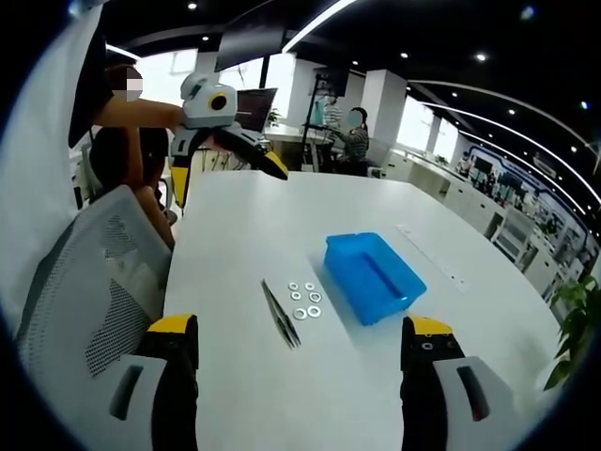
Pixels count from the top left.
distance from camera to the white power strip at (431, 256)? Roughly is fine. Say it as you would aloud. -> Forty-four centimetres
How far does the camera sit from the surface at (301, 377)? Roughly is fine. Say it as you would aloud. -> Nineteen centimetres
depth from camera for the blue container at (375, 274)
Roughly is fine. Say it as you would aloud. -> Thirty-six centimetres
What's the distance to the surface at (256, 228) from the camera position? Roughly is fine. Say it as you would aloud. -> Forty-three centimetres
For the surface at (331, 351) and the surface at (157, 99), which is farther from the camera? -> The surface at (157, 99)
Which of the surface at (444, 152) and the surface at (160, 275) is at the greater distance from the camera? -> The surface at (444, 152)
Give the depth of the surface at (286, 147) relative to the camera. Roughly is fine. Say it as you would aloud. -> Two hundred sixty-four centimetres
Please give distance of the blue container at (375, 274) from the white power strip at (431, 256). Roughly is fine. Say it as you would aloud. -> Twenty-two centimetres
